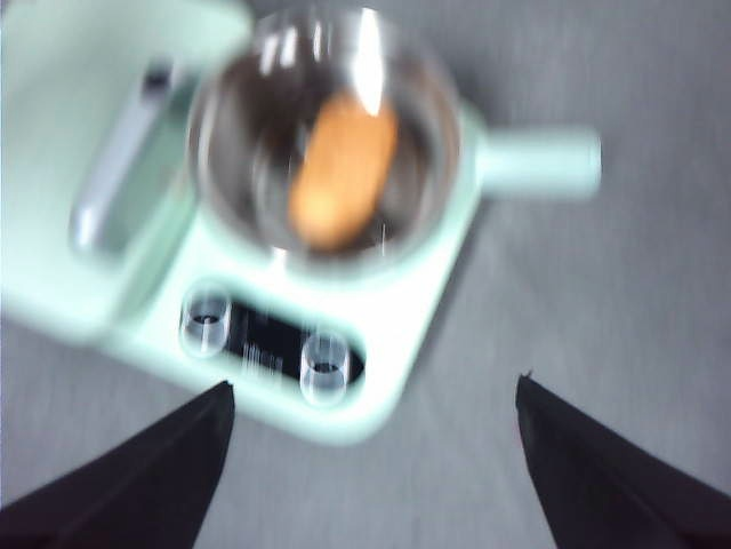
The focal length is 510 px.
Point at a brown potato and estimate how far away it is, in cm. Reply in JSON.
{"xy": [338, 183], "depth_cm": 29.2}
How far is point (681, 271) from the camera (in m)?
0.412
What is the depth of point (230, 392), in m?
0.121
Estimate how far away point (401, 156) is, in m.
0.309
